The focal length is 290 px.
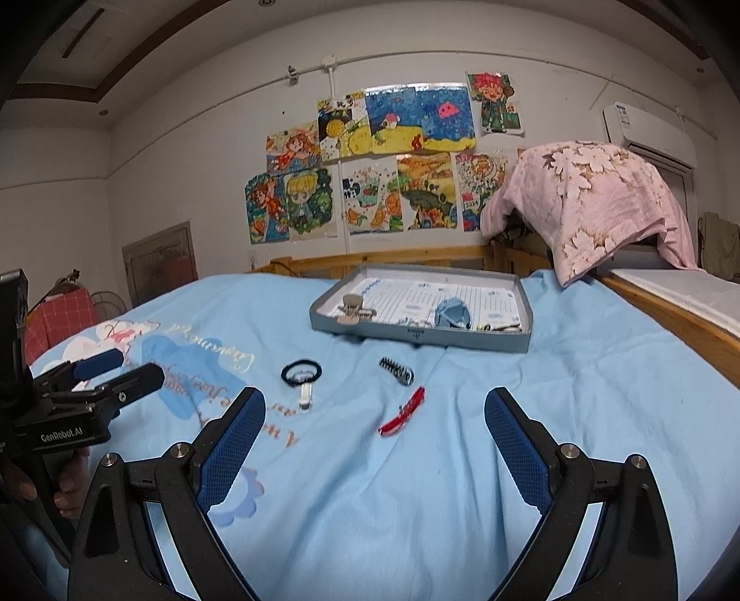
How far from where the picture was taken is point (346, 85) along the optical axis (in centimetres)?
110.1

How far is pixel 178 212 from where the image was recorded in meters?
1.46

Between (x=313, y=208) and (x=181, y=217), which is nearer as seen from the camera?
(x=313, y=208)

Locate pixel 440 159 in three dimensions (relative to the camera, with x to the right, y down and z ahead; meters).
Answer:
(0.314, -0.709, 1.159)

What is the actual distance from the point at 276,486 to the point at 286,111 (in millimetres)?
1608

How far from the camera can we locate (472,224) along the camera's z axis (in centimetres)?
123.0

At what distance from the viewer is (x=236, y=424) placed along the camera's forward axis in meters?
0.08

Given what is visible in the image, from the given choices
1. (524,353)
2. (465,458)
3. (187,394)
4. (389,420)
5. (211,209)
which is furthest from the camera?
(211,209)

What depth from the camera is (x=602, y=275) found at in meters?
0.45

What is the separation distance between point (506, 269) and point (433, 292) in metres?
0.77

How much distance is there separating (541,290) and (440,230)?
0.85 m

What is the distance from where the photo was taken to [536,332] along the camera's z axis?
1.236 ft

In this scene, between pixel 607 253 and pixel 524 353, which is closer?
pixel 524 353

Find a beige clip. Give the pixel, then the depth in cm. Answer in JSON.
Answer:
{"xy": [353, 309], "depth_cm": 42.7}

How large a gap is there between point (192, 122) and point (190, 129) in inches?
2.15

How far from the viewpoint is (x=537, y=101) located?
3.128ft

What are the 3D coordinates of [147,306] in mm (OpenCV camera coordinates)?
(-539, -14, 526)

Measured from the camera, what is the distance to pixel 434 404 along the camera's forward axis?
0.27 m
